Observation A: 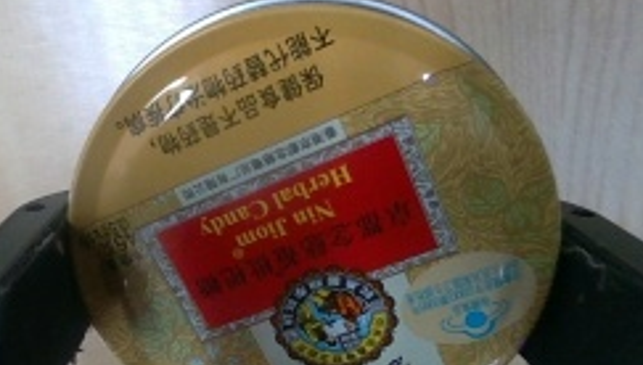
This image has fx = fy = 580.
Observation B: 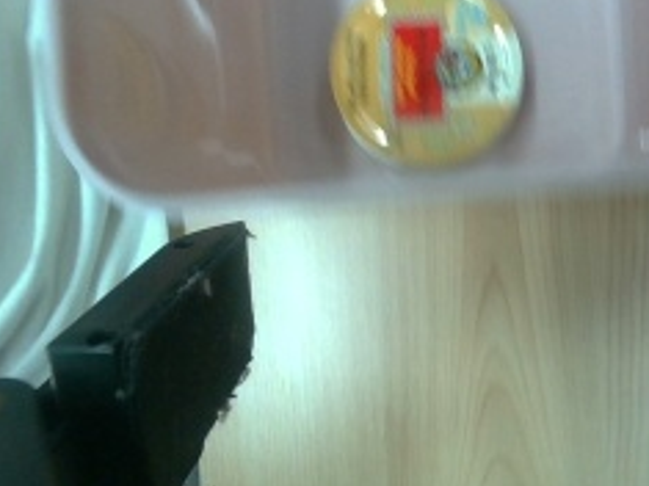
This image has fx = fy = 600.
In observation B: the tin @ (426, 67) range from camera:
22.3 centimeters
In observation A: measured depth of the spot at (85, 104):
15.2 centimeters
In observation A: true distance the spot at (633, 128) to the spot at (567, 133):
1.5 centimeters
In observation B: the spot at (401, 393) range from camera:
24.7 centimeters
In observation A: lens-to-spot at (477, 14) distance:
14.5 centimeters
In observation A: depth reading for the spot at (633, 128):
15.5 centimeters
